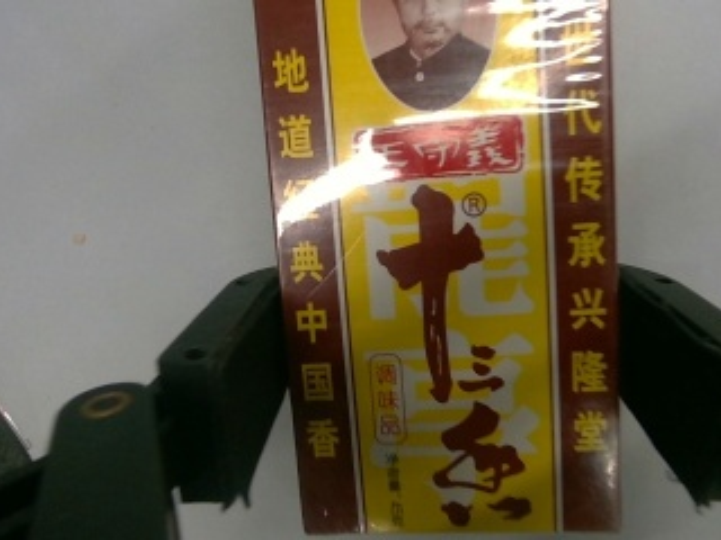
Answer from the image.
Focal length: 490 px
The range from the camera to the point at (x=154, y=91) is 11.2 cm.
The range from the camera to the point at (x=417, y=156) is 7.2 cm.
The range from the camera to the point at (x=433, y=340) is 7.5 cm.
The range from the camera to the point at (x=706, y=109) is 9.3 cm.
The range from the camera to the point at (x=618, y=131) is 9.7 cm.
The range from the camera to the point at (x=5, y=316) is 12.5 cm.
